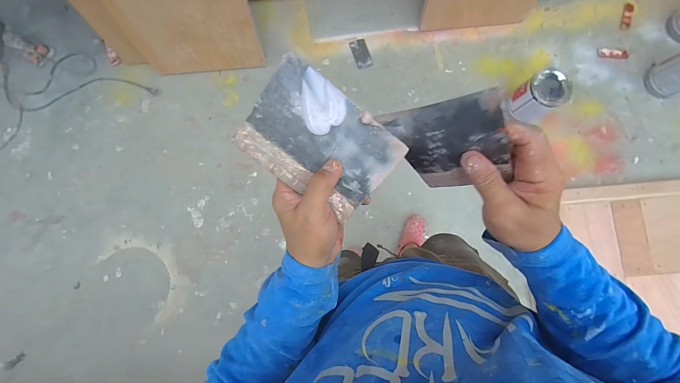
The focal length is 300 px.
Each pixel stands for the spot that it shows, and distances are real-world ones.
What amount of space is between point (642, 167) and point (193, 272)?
6.585ft

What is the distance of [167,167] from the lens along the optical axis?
134.9cm

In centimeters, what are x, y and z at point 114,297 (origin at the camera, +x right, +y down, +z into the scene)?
(-97.4, 45.8, 128.3)

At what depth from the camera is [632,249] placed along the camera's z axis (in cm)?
127.6

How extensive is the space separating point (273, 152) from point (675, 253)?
5.908 feet

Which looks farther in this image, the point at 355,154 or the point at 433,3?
the point at 433,3

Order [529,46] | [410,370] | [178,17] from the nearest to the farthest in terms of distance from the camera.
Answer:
[410,370]
[178,17]
[529,46]

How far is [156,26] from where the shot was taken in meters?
1.193

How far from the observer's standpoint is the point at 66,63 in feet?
4.688

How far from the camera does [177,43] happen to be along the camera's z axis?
4.092 feet

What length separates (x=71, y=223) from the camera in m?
1.293

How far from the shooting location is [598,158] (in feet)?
4.419

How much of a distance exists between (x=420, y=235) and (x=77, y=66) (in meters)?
1.798

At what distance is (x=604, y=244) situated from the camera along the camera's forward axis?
50.82 inches

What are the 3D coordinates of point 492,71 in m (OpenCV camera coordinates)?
(0.723, -0.564, 1.408)

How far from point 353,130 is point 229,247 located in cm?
117.7

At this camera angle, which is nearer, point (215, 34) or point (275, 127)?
point (275, 127)

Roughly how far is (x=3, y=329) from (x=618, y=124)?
9.297 feet

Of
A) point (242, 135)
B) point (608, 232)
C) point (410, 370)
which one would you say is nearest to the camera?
point (410, 370)

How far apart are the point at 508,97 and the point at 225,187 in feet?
4.370

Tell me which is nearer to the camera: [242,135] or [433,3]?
[242,135]

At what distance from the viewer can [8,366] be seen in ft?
3.857

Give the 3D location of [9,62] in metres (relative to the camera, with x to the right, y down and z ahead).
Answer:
(-1.549, -0.605, 1.396)
